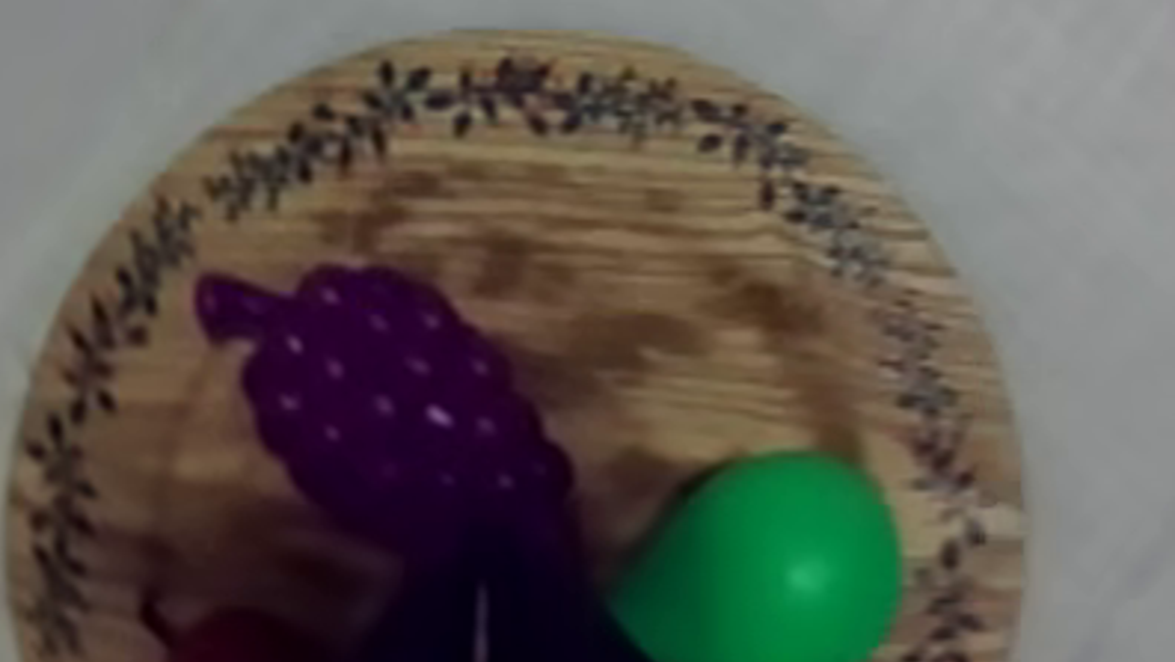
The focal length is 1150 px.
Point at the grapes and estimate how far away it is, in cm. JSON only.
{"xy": [390, 399], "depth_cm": 30.8}
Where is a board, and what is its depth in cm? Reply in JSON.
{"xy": [642, 161], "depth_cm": 35.1}
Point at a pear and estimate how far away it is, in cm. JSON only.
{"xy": [764, 568], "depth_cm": 28.3}
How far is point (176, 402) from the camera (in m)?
0.364
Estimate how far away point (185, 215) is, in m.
0.367
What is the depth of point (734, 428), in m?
0.344
